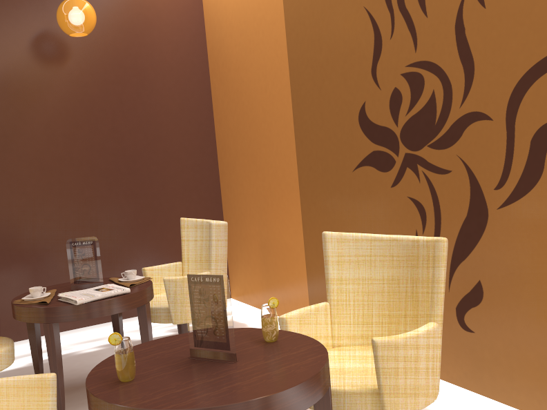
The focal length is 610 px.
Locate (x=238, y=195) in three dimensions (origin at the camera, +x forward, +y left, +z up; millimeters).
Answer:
(5556, 317, 84)

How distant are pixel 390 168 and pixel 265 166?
1.60 meters

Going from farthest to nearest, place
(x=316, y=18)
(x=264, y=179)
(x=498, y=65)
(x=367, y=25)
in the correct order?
1. (x=264, y=179)
2. (x=316, y=18)
3. (x=367, y=25)
4. (x=498, y=65)

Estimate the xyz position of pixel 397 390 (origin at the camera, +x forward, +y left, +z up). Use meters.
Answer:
(2.36, -0.48, -0.71)

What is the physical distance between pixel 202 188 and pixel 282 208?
1.26m

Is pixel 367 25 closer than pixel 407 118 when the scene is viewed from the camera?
No

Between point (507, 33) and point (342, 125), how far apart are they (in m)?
1.37

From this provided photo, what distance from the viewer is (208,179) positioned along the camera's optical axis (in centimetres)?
585

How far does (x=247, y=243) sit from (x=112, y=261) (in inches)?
47.8

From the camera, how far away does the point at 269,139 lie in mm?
4906

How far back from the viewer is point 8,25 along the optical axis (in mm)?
4956

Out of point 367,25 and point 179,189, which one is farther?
point 179,189

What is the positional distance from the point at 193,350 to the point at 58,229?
3.30 m

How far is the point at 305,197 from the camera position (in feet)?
14.8

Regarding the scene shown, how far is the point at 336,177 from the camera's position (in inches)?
162

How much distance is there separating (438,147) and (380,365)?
4.46 feet

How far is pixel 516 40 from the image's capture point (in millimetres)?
2733

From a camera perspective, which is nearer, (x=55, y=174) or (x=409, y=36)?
(x=409, y=36)

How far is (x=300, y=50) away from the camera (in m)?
4.33

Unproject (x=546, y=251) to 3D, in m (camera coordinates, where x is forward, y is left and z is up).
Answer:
(2.71, -1.19, -0.20)

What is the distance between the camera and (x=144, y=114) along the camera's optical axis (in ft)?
18.2

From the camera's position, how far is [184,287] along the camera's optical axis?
7.45ft

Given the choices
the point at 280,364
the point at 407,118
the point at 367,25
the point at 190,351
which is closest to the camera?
the point at 280,364
